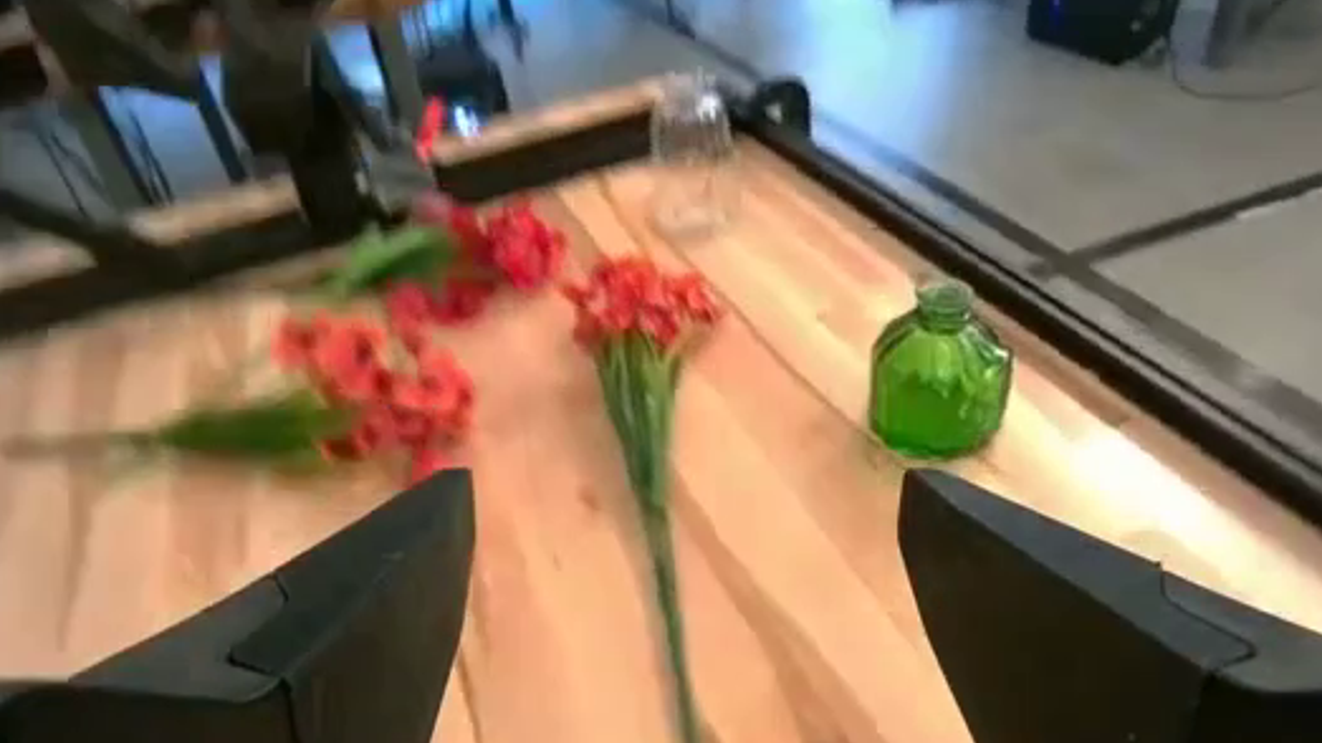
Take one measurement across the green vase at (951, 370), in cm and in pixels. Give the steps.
True size ~ 5.9 cm
Edge pixels: (873, 370), (1012, 370)
Apparent size = 1012 - 873 = 139 px
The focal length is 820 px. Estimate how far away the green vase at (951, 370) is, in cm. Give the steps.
Distance = focal length * true size / apparent size = 820 * 5.9 / 139 = 34.8 cm
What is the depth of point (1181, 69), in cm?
251.1
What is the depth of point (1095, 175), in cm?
212.0
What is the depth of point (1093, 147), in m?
2.218
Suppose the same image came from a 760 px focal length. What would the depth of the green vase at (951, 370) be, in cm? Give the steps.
Distance = focal length * true size / apparent size = 760 * 5.9 / 139 = 32.3 cm
